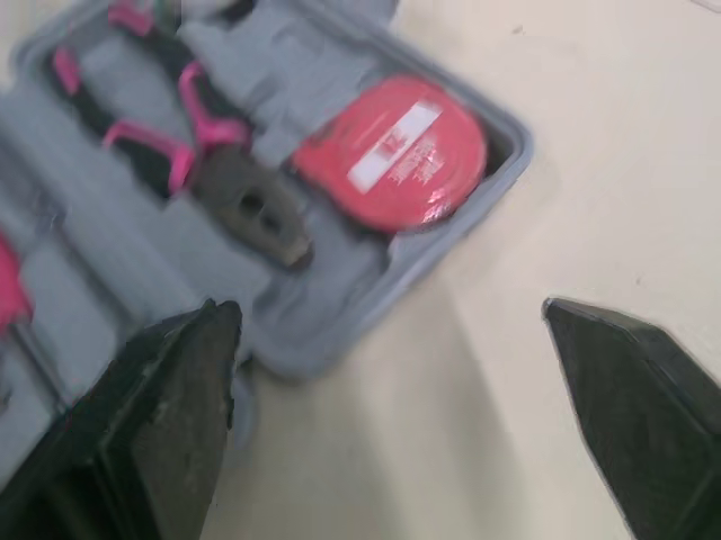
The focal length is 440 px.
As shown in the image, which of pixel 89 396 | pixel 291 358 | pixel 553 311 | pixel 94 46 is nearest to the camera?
pixel 89 396

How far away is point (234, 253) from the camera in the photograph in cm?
14.9

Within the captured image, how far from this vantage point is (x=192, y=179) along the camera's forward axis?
16.0 centimetres

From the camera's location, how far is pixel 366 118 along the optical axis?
0.158 m

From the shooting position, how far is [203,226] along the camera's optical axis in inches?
6.02

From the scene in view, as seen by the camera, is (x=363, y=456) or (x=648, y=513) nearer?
(x=648, y=513)

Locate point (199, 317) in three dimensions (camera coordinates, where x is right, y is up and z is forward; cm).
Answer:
(-2.9, -0.8, 7.9)

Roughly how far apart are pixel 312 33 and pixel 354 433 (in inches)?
6.80

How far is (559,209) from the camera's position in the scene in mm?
175

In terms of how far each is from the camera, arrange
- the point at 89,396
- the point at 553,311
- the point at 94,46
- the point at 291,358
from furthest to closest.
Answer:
the point at 94,46
the point at 291,358
the point at 553,311
the point at 89,396

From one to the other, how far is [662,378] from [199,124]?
0.162 metres

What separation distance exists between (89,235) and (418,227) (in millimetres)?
116

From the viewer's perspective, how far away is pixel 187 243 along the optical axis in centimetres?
15.1

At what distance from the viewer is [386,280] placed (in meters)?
0.149

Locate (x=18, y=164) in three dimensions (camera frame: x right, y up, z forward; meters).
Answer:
(-0.134, 0.043, 0.170)

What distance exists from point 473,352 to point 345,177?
77 millimetres

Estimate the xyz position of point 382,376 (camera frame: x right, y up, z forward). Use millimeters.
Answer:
(8, -37, 157)

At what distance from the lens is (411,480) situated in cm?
14.3

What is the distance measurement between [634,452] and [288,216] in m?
0.118

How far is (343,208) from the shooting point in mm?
151

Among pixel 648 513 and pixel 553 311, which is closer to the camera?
pixel 648 513

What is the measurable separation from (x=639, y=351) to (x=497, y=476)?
0.296ft

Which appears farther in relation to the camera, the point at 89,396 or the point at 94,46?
the point at 94,46
